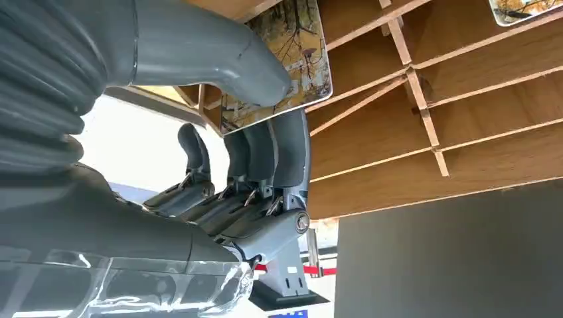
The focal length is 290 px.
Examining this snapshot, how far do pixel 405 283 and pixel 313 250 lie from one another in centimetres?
186.7

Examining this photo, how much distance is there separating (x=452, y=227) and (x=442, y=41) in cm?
16.6

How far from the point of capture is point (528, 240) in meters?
0.198

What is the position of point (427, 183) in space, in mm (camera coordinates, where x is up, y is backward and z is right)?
(-13, -167, 85)

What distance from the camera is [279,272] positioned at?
1456 mm

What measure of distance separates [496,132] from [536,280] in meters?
0.118

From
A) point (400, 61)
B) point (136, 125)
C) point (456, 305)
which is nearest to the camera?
point (400, 61)

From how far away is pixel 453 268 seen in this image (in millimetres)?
213

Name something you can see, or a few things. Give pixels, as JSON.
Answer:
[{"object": "card", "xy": [295, 50]}]

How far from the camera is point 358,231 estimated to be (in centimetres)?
27.6

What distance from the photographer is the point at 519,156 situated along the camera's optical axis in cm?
14.9

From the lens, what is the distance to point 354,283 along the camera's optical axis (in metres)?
0.248

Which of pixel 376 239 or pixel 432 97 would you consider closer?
pixel 432 97

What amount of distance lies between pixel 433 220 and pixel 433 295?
61 millimetres

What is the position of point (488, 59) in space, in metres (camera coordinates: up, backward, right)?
(0.048, -0.133, 0.096)

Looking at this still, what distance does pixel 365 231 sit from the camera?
0.892 feet

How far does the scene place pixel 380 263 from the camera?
24.6cm
